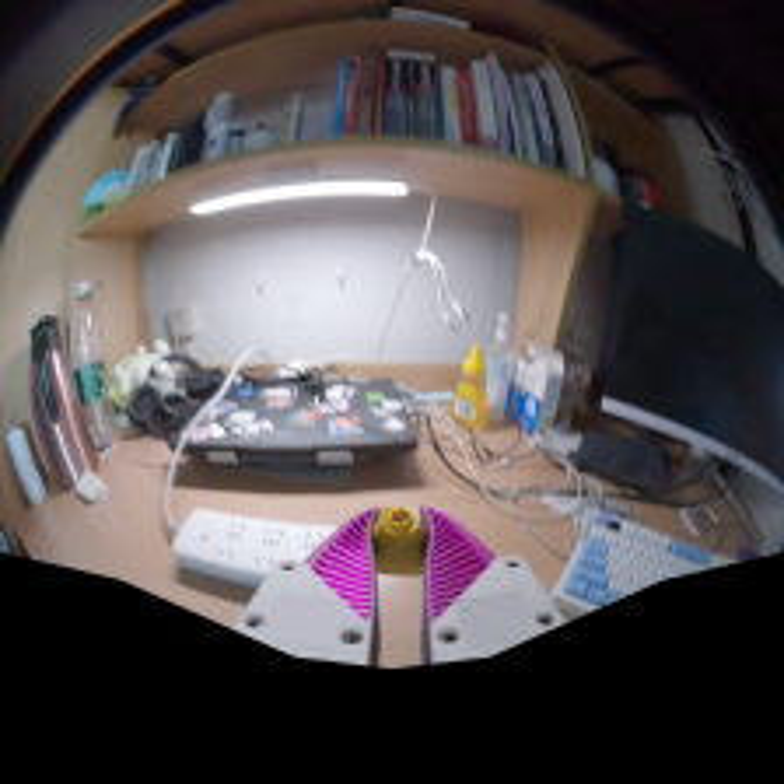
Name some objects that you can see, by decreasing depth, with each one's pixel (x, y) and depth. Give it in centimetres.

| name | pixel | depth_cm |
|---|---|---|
| clear plastic bottle | [498, 355] | 56.6 |
| yellow glue bottle | [470, 400] | 52.6 |
| blue and white box | [537, 390] | 51.1 |
| black laptop with stickers | [292, 421] | 42.1 |
| white power strip | [215, 544] | 23.2 |

